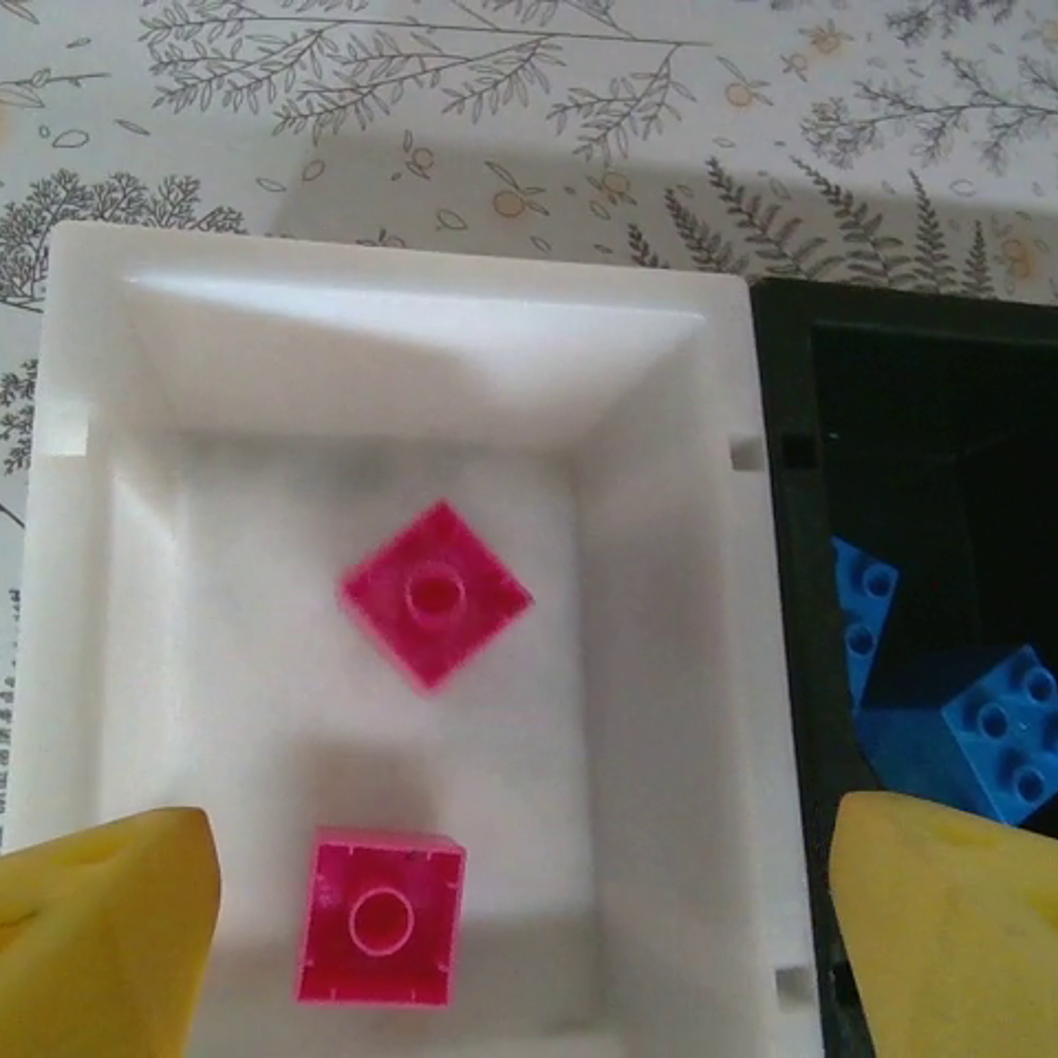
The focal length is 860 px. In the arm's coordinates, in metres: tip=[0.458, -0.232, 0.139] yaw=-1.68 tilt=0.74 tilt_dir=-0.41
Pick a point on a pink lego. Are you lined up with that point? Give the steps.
Pink lego: pixel (384, 891)
Going straight down, the gripper lands at: (393, 792)
Gap right in the picture ≈ -0.004 m
Gap up in the picture ≈ -0.019 m
Picture right, in the arm's axes = (cos(yaw), sin(yaw)) = (cos(-1.68), sin(-1.68)) = (-0.109, -0.994)
Picture up, in the arm's axes = (-sin(yaw), cos(yaw)) = (0.994, -0.109)
Move = gap right × picture right + gap up × picture up = -0.004 × (-0.109, -0.994) + (-0.019) × (0.994, -0.109) = (-0.018, 0.006) m
Target = tip + move = (0.458, -0.232) + (-0.018, 0.006) = (0.440, -0.226) m
Length of the move = √((-0.018)² + 0.006²) = 0.019 m
Lined up (within 0.02 m)? 0.019 < 0.02, so yes
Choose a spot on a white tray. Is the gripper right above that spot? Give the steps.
White tray: pixel (258, 402)
Going straight down, the gripper lands at: (393, 792)
Gap right in the picture ≈ -0.034 m
Gap up in the picture ≈ 0.082 m
Picture right, in the arm's axes = (cos(yaw), sin(yaw)) = (cos(-1.68), sin(-1.68)) = (-0.109, -0.994)
Picture up, in the arm's axes = (-sin(yaw), cos(yaw)) = (0.994, -0.109)
Move = gap right × picture right + gap up × picture up = -0.034 × (-0.109, -0.994) + 0.082 × (0.994, -0.109) = (0.085, 0.025) m
Target = tip + move = (0.458, -0.232) + (0.085, 0.025) = (0.543, -0.207) m
Length of the move = √(0.085² + 0.025²) = 0.089 m
Lined up (within 0.02 m)? 0.089 ≥ 0.02, so no
